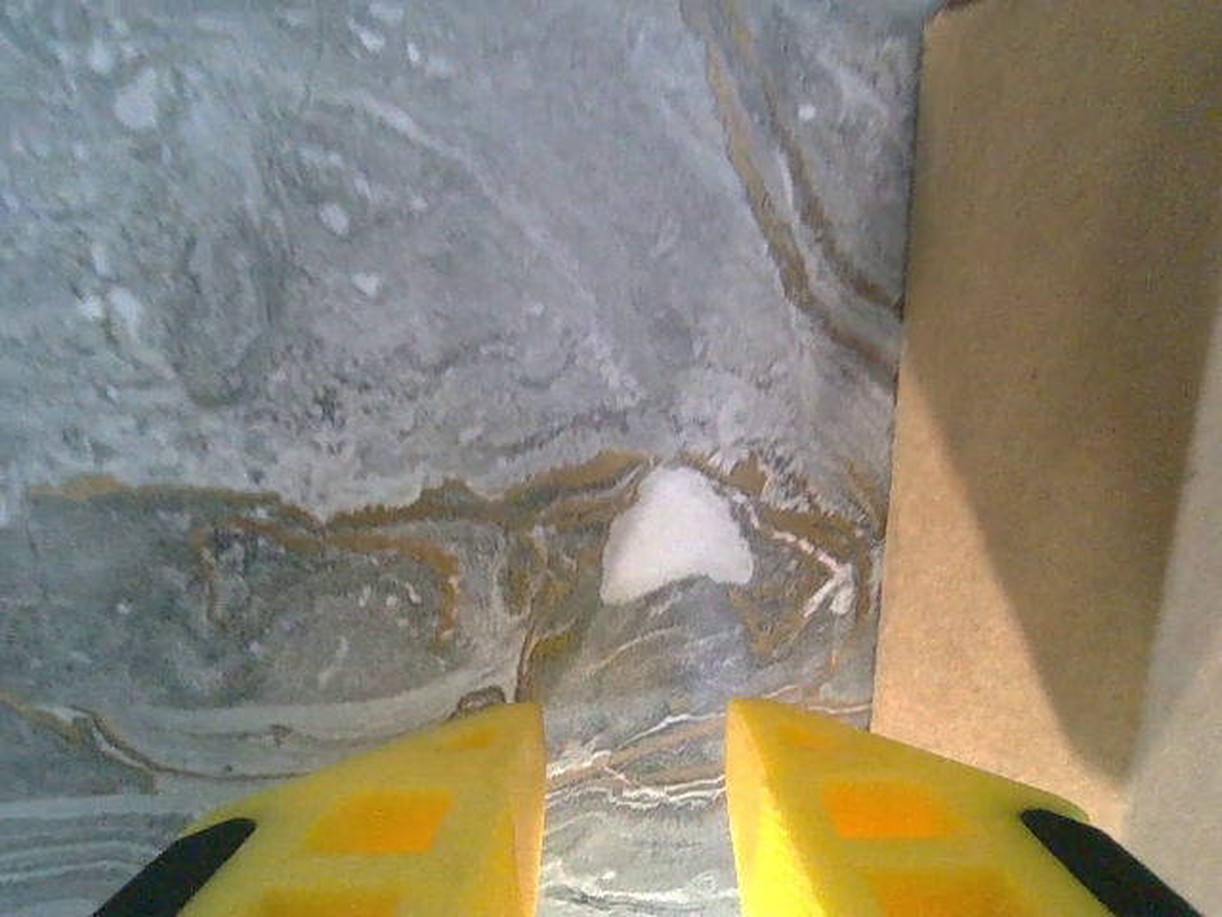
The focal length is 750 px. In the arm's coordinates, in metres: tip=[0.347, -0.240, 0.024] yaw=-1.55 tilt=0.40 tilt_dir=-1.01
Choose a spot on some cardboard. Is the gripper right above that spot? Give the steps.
Cardboard: at (1066, 228)
Going straight down, the gripper lands at: (610, 708)
Offset right in the image ≈ 0.039 m
Offset up in the image ≈ 0.060 m
Image right, in the arm's axes = (cos(yaw), sin(yaw)) = (cos(-1.55), sin(-1.55)) = (0.021, -1.000)
Image up, in the arm's axes = (-sin(yaw), cos(yaw)) = (1.000, 0.021)
Move = offset right · image right + offset up · image up = 0.039 · (0.021, -1.000) + 0.060 · (1.000, 0.021) = (0.061, -0.038) m
New position = tip + move = (0.347, -0.240) + (0.061, -0.038) = (0.408, -0.278) m
Length of the move = √(0.061² + (-0.038)²) = 0.072 m
Lined up (within 0.02 m)? 0.072 ≥ 0.02, so no
